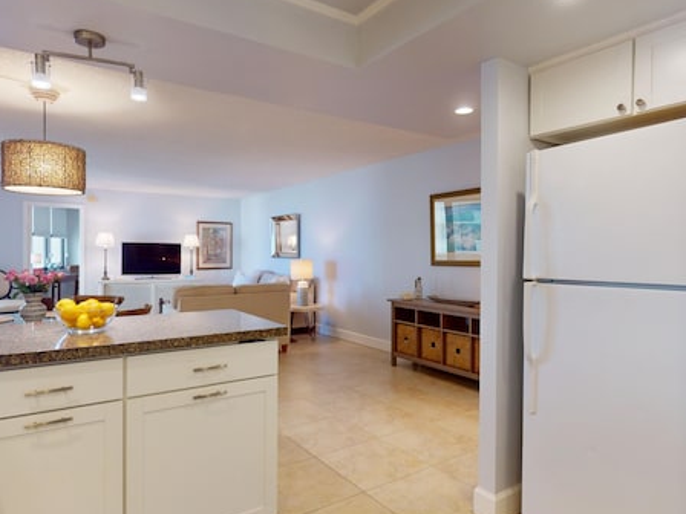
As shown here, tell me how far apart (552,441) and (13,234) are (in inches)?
316

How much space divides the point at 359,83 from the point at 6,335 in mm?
1945

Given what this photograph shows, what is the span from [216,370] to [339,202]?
4.73 m

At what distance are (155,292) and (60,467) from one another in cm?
587

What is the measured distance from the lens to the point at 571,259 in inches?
71.5

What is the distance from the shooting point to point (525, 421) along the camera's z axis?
6.47 feet

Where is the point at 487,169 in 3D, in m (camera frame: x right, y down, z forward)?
(0.67, -0.41, 2.09)

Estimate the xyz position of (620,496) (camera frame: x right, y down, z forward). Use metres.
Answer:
(1.02, 0.88, 1.66)

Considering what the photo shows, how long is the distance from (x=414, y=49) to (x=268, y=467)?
192 cm

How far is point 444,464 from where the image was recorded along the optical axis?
2.64 metres

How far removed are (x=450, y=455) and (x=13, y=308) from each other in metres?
5.70

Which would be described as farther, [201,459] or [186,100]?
[186,100]

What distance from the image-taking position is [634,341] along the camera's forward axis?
1.62 metres

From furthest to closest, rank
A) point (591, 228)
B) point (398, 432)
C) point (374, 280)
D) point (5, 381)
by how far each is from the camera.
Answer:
point (374, 280)
point (398, 432)
point (591, 228)
point (5, 381)

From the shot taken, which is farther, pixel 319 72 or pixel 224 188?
pixel 224 188

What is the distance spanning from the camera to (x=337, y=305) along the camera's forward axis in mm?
6363

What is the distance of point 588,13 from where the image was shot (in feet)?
5.50

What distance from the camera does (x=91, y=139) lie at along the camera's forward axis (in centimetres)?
441

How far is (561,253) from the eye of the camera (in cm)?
185

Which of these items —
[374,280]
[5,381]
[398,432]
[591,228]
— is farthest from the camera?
[374,280]

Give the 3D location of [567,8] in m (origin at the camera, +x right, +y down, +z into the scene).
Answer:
(0.82, -0.90, 1.64)

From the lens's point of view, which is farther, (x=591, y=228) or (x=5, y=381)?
(x=591, y=228)

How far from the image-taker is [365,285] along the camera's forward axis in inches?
231
